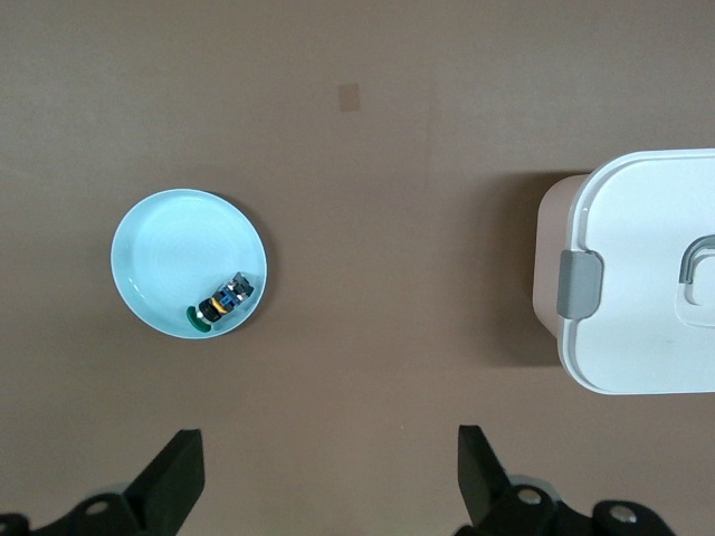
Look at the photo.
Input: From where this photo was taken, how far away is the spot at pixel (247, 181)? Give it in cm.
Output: 51.8
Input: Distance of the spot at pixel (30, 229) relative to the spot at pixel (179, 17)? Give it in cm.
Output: 30.9
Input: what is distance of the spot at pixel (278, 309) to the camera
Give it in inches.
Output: 21.8
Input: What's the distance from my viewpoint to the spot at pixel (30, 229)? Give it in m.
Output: 0.523
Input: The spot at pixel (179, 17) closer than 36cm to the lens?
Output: No
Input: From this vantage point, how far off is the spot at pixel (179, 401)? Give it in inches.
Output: 22.7
